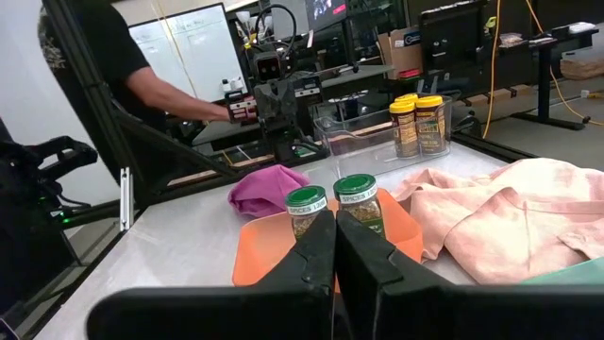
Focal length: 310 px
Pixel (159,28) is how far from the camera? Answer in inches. 110.7
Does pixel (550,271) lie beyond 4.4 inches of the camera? yes
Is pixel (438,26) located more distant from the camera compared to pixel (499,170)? yes
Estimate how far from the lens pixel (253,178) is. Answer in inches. 21.3
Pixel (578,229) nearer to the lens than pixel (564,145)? yes
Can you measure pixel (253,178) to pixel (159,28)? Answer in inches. 115.1
